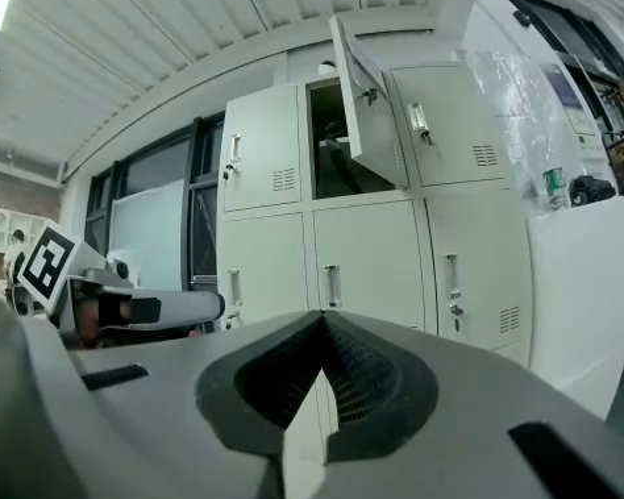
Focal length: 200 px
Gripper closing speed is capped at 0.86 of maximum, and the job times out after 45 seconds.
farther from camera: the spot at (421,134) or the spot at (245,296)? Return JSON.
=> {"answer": "spot at (245,296)"}
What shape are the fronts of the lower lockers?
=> Roughly rectangular
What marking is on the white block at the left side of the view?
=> A black and white square fiducial marker
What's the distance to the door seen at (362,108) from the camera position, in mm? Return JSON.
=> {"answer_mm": 300}
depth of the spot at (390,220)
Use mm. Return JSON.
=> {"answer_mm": 466}
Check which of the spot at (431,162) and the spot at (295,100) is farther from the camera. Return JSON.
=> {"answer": "spot at (295,100)"}
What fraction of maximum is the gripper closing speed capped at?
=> The gripper closing speed is capped at 0.86 of maximum.
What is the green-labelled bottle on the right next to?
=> The green-labelled bottle is next to a dark, crumpled-looking object.
